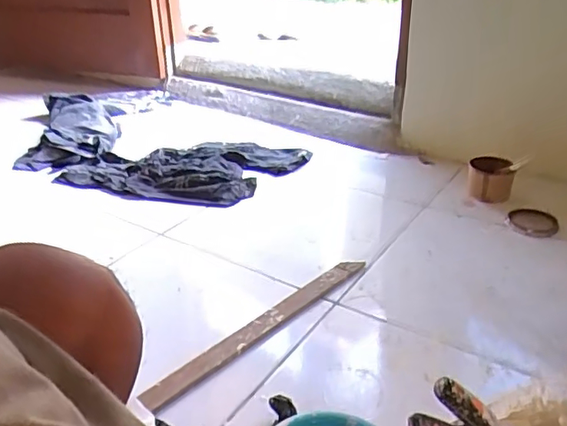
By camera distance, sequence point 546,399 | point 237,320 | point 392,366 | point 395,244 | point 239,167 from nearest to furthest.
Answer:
1. point 546,399
2. point 392,366
3. point 237,320
4. point 395,244
5. point 239,167

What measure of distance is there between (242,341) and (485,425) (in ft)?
1.21

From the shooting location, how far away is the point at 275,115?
1739 mm

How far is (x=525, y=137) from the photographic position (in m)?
1.41

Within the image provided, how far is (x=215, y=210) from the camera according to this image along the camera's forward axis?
122.4 cm

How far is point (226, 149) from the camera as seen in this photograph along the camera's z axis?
4.713ft

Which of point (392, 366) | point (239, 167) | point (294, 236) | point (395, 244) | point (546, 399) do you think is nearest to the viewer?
point (546, 399)

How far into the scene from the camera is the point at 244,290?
3.102 feet

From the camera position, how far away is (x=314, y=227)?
119.1 cm

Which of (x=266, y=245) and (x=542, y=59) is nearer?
(x=266, y=245)

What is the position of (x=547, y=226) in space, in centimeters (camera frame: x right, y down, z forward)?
(54.7, 2.8, 113.3)

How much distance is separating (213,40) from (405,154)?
3.994ft

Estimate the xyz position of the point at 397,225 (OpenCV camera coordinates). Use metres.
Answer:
(0.236, 0.026, 1.126)

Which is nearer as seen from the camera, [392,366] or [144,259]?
[392,366]

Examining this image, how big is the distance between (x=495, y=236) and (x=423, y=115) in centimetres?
47.9

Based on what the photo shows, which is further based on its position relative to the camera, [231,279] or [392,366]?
[231,279]

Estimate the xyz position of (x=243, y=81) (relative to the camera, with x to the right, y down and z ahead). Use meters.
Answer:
(-0.141, -0.460, 1.898)

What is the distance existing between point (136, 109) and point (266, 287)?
1099mm

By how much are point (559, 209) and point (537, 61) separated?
0.45 metres

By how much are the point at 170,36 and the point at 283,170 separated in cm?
85.6

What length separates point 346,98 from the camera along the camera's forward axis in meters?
1.66

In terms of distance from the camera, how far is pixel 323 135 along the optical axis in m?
1.61

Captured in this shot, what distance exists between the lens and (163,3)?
2057mm
